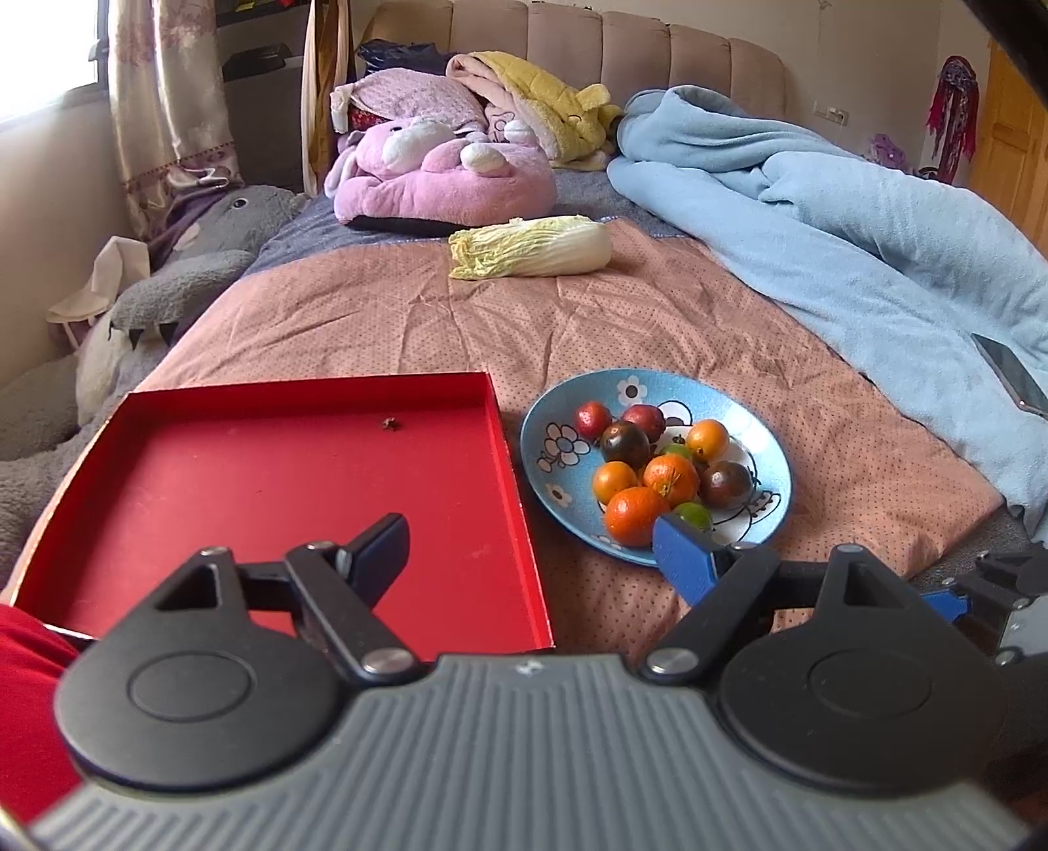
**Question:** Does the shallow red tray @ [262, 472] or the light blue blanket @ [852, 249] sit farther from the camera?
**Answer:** The light blue blanket

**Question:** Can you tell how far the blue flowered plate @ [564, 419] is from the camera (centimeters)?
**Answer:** Approx. 38.8 cm

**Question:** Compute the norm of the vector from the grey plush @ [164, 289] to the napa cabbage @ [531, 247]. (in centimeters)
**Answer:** Approx. 72.8 cm

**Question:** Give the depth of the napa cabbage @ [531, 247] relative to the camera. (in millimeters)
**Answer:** Approx. 590 mm

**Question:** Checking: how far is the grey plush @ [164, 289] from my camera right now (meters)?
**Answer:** Approx. 0.730 m

